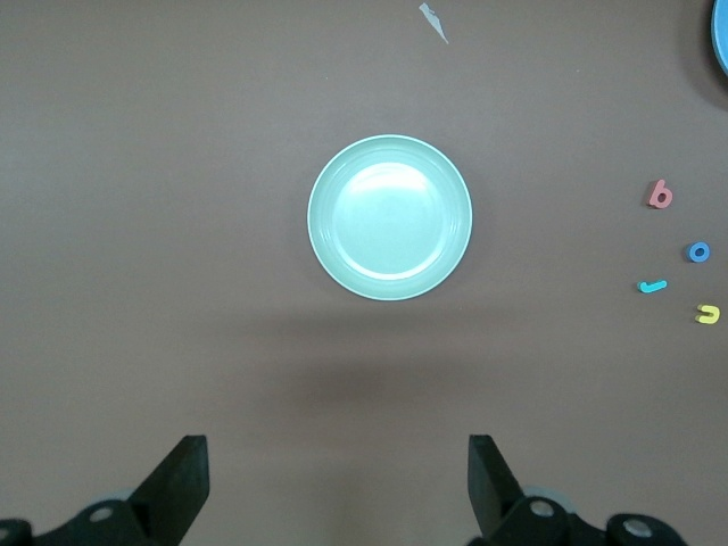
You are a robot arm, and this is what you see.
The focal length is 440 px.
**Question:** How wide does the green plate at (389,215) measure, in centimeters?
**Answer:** 19.8 centimeters

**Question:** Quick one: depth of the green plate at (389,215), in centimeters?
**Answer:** 55.0 centimeters

